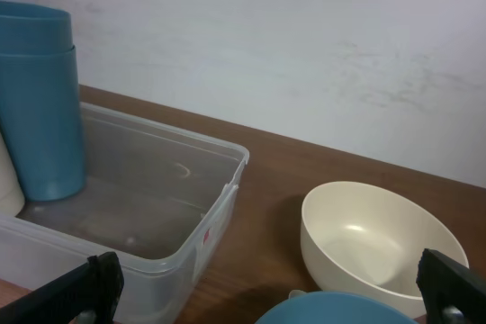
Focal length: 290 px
Prompt: Determine the lateral and vertical displacement of the end effector required to align it with the blue cup at (30,81) in the gripper's frame.
Response: 21.3 cm to the left, 2.8 cm up

Prompt: The container at (148,211) sits on which side of the fingers, left or right?
Response: left

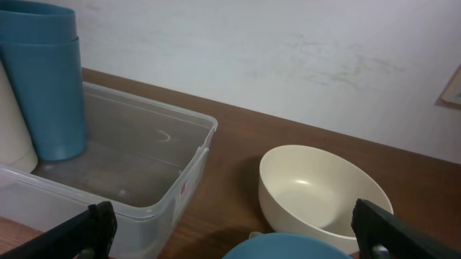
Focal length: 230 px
Prompt: Determine the lateral and vertical displacement of the end effector required to align it with the blue cup at (42,65) in the gripper's frame.
Response: 21.4 cm to the left, 2.7 cm up

Prompt: The container at (137,170) sits on which side of the fingers, left or right?
Response: left

